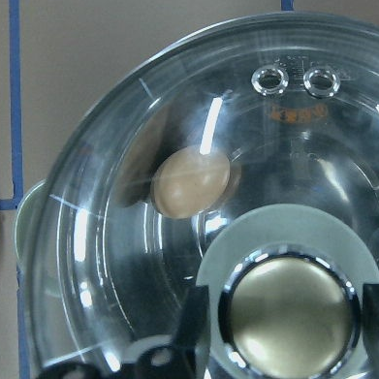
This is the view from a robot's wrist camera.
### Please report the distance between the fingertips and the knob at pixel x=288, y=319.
Looks like 0.021 meters.

